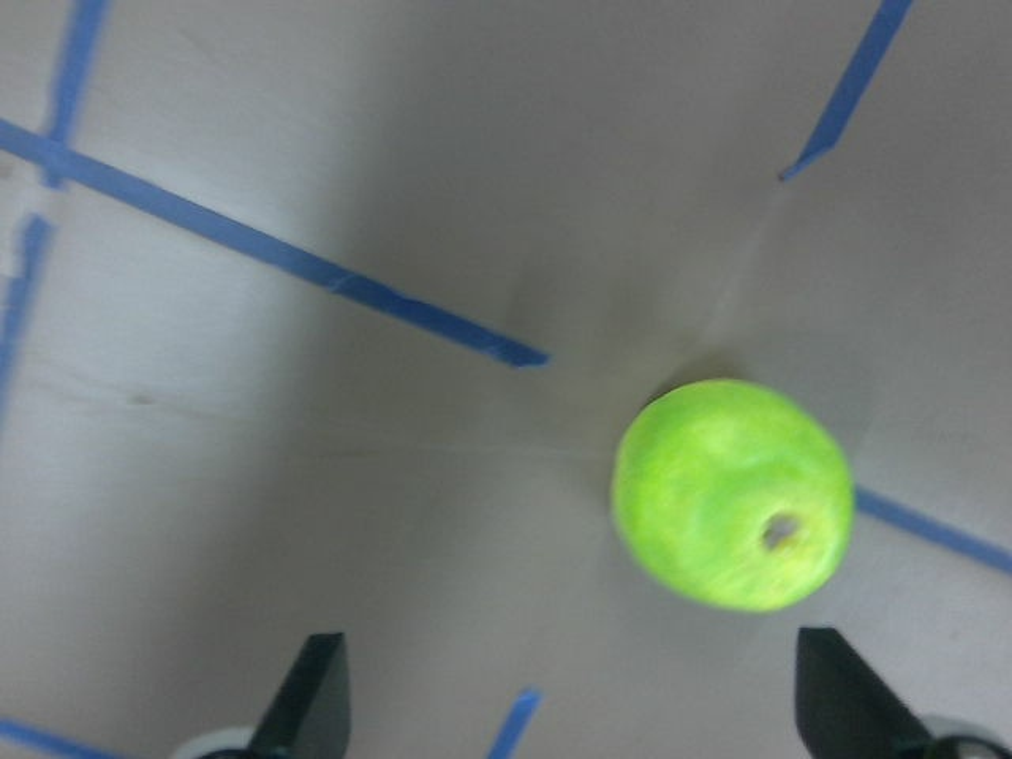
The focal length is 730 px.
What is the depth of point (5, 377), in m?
0.27
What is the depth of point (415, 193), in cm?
26.4
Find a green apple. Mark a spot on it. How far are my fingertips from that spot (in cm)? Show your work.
Where the fingertips would meet: pixel (567, 645), depth ≈ 16.0 cm
Green apple: pixel (732, 489), depth ≈ 24.3 cm
Forward = object depth - fingertip depth = 24.3 - 16.0 = 8.3 cm
Right of the fingertips ≈ 6.1 cm
Down from the fingertips ≈ -2.2 cm
Straight-line distance = sqrt(forward^2 + right^2 + down^2) = sqrt(8.3^2 + 6.1^2 + (-2.2)^2) = 10.5 cm
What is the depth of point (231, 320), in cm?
27.3
